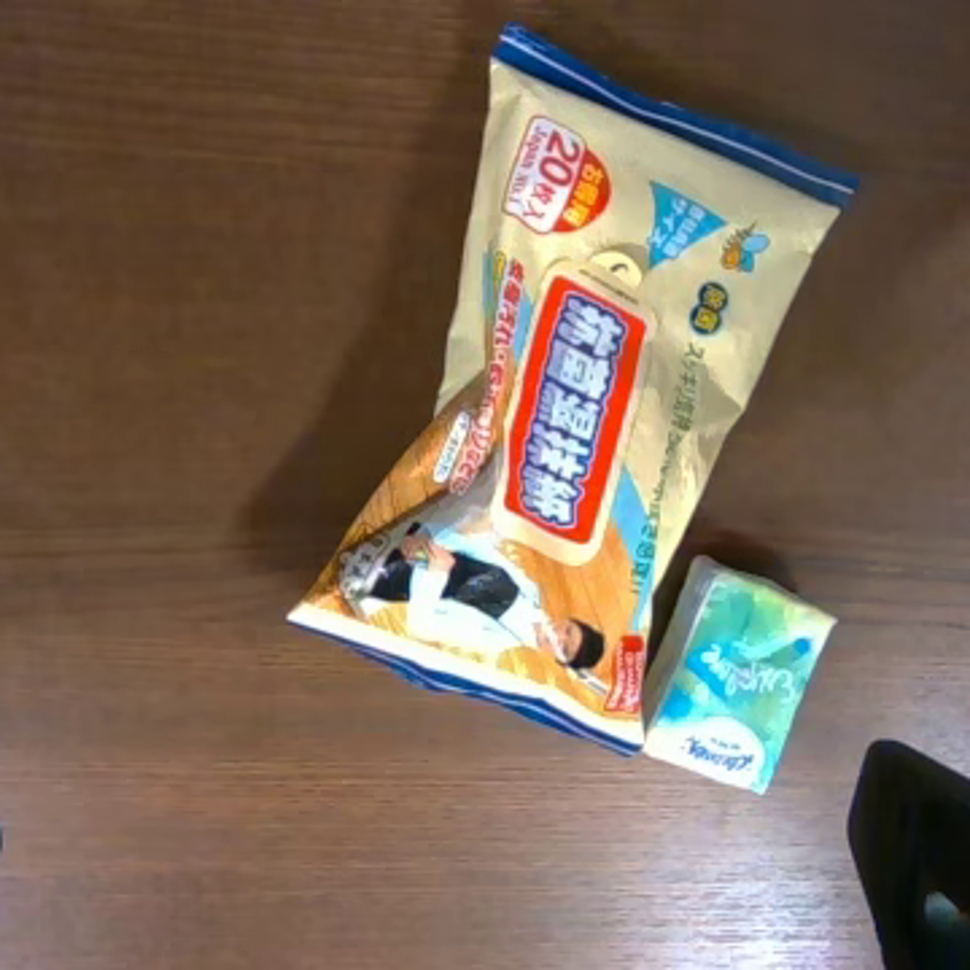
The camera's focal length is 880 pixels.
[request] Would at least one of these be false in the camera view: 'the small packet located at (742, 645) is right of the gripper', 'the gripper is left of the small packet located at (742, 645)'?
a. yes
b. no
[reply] b.
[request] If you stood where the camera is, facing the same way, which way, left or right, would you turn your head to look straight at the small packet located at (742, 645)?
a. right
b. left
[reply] a.
